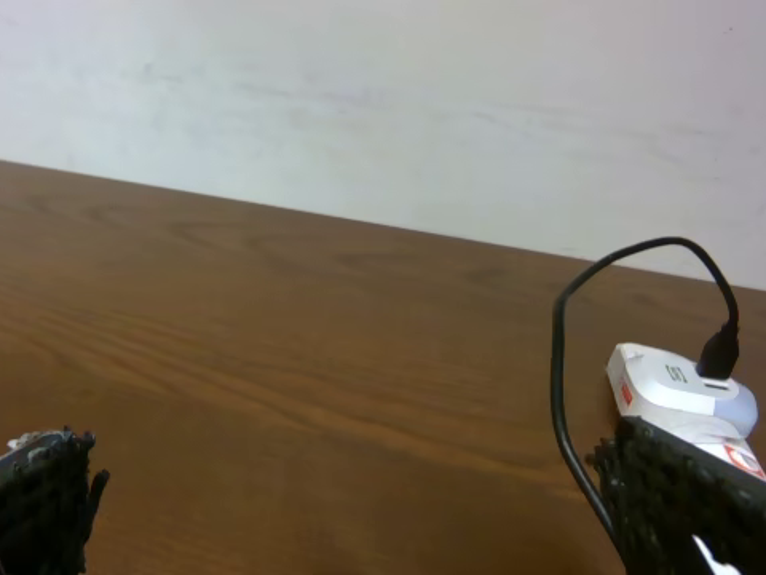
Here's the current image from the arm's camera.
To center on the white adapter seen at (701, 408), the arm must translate right.
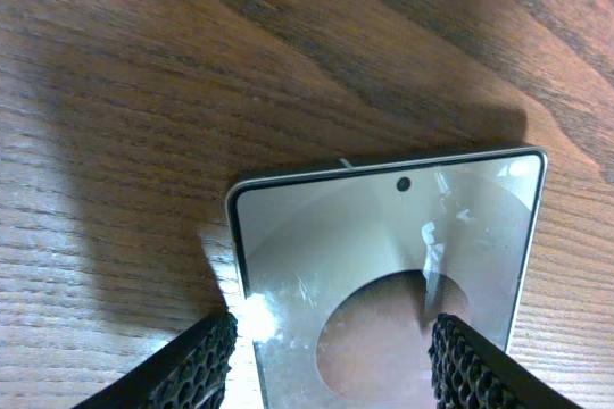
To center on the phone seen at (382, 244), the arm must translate right.
